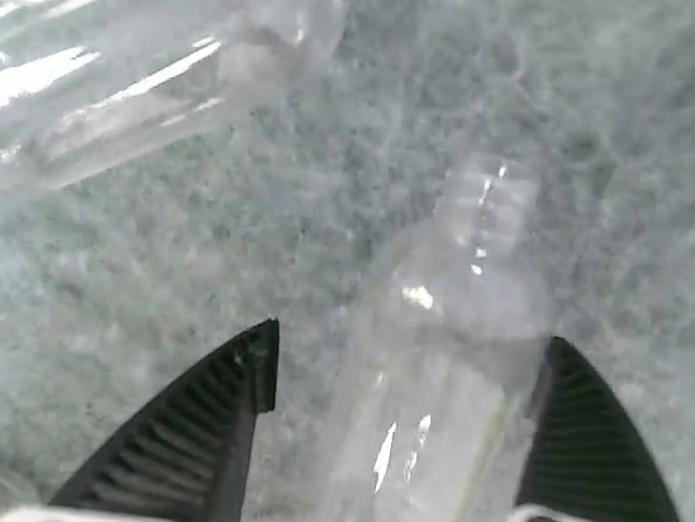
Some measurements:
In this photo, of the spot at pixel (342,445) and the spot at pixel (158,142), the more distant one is the spot at pixel (342,445).
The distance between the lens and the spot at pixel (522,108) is fourteen centimetres.
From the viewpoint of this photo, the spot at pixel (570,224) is fifteen centimetres away.
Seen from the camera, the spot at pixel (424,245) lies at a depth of fifteen centimetres.
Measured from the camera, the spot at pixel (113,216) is fifteen centimetres away.
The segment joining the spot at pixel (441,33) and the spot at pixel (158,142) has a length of seven centimetres.
